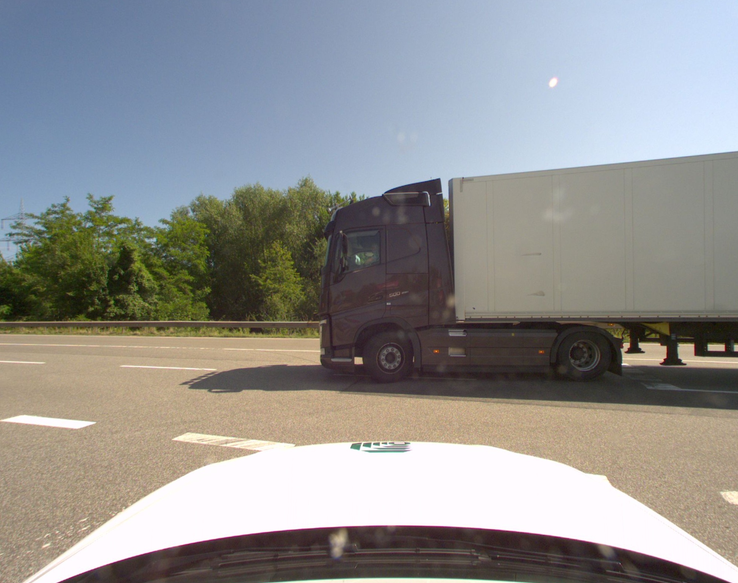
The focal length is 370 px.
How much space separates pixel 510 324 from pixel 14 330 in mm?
30303

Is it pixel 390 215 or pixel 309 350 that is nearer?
pixel 390 215

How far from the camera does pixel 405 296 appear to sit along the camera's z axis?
7.22 m

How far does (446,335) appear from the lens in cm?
708

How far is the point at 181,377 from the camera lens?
8057 mm

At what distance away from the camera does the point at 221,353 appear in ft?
39.3

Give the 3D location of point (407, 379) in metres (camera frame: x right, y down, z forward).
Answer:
(0.78, 1.72, 7.20)

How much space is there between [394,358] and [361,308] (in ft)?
3.83

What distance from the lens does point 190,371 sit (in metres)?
8.82

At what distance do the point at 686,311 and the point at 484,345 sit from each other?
3470 millimetres

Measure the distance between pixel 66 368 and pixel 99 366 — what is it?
0.79 m

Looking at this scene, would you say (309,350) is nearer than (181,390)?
No

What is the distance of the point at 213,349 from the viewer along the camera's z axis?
43.7 ft

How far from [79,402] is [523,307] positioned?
319 inches

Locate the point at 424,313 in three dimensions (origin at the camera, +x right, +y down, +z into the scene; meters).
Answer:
(1.10, 0.43, 7.15)

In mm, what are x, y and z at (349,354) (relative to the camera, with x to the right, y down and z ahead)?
(-368, 1257, 7433)

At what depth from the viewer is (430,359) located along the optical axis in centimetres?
708

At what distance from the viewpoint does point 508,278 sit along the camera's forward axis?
7.34 m

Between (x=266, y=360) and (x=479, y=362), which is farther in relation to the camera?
(x=266, y=360)

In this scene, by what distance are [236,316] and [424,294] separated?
1605 inches

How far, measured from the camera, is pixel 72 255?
25.7m
